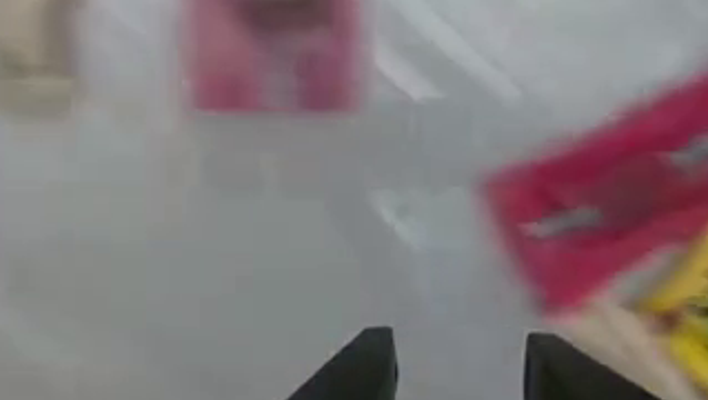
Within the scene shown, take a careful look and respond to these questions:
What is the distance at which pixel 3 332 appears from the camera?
260mm

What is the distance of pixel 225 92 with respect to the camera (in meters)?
0.246

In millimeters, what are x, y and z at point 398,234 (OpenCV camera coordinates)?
(16, 13, 260)

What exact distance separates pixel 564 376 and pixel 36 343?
8.87 inches

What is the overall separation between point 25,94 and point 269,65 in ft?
0.266

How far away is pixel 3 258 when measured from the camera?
0.255 meters

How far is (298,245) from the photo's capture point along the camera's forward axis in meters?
0.259

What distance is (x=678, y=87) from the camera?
0.253 metres

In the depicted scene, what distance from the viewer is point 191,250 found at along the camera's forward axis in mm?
258

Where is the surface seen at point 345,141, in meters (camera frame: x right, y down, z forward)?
(-0.003, -0.020, 0.253)

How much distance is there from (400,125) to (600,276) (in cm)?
9.3

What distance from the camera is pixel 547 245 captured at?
26.0 cm

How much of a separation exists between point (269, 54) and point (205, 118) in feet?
0.102

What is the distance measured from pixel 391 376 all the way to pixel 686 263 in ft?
0.683

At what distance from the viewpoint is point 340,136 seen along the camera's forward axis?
25.2cm

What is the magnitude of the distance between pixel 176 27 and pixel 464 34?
0.317ft

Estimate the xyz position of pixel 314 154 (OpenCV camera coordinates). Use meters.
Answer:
(-0.013, -0.016, 0.253)

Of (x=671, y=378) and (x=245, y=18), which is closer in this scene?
(x=245, y=18)

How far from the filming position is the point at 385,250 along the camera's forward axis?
26.0 cm

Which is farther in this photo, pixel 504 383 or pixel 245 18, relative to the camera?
pixel 504 383
